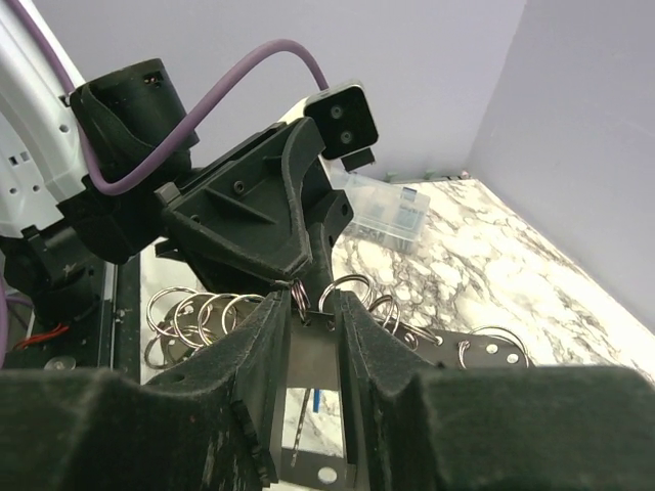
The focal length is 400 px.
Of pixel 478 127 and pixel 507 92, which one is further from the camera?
pixel 478 127

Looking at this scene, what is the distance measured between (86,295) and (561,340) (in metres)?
0.630

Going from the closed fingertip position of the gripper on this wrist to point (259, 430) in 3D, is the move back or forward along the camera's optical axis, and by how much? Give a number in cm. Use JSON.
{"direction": "back", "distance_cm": 5.8}

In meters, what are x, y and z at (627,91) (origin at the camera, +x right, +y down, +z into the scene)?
(0.452, -0.239, 0.603)

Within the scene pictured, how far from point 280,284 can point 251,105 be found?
0.612m

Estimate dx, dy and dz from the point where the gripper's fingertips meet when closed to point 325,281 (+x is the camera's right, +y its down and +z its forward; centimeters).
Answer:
(0.4, -0.5, 2.9)

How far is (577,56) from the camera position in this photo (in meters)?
0.668

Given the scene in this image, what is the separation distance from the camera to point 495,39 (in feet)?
2.545

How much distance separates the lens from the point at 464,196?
84.4cm

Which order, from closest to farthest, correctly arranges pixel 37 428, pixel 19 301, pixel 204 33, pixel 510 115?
1. pixel 37 428
2. pixel 19 301
3. pixel 204 33
4. pixel 510 115

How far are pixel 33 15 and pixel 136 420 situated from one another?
0.341 metres

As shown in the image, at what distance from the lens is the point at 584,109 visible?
0.669 metres

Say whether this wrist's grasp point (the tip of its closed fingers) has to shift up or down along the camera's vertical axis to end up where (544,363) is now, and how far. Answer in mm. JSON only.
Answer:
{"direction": "down", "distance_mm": 134}

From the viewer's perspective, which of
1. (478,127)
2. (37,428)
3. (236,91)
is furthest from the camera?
(478,127)

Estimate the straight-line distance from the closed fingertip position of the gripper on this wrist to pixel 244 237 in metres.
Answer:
0.046

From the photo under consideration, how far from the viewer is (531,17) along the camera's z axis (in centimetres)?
74.1

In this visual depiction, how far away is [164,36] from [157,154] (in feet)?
1.536

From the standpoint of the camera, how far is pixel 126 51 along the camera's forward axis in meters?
0.590

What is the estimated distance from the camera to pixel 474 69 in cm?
80.2

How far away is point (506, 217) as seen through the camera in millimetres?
806

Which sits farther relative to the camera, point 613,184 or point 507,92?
point 507,92

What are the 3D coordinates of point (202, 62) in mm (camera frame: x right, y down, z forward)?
(-202, -292, 627)

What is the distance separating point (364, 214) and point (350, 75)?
0.263 metres

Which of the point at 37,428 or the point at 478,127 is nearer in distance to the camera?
the point at 37,428

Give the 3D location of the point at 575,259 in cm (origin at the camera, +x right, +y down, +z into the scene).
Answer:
(44.6, 2.0, 72.3)

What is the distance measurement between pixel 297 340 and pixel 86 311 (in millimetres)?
427

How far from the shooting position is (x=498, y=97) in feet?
2.765
